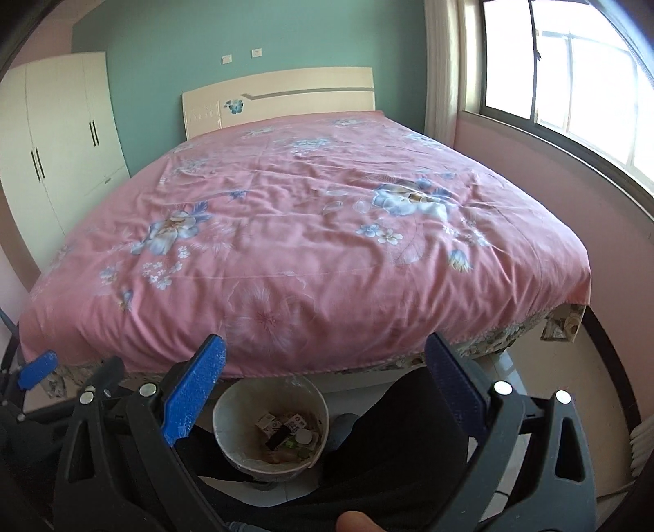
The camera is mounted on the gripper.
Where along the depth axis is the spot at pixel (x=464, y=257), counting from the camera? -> 39.5 cm
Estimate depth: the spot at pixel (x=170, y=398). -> 6.4 cm
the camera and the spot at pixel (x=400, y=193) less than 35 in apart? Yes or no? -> yes
